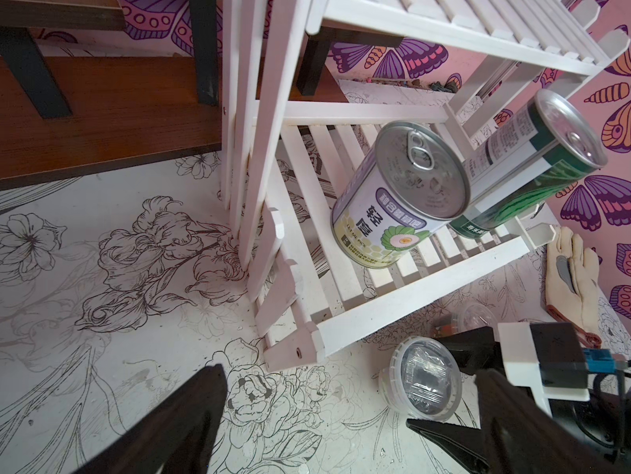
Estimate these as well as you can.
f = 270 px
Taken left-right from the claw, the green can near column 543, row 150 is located 0.144 m right.
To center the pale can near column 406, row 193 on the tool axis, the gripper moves 0.033 m right and 0.035 m up.
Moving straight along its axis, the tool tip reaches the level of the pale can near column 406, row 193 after 0.090 m.
